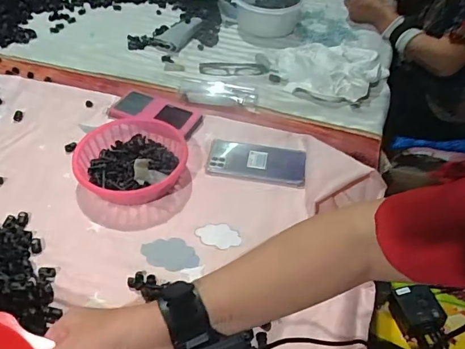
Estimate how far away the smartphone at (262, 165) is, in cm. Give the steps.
Opposite edges: (208, 156), (305, 169)
Real size across the line of sight ≈ 16.2 cm
Size in the image = √((305 − 208)² + (169 − 156)²) = 98 px
Focal length ≈ 430 px
Depth = focal length × real size / size in the image = 430 × 16.2 / 98 = 71.1 cm
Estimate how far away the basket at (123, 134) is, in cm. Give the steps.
Opposite edges: (71, 161), (187, 161)
Real size across the line of sight ≈ 18.2 cm
Size in the image = 187 − 71 = 116 px
Depth = focal length × real size / size in the image = 430 × 18.2 / 116 = 67.5 cm
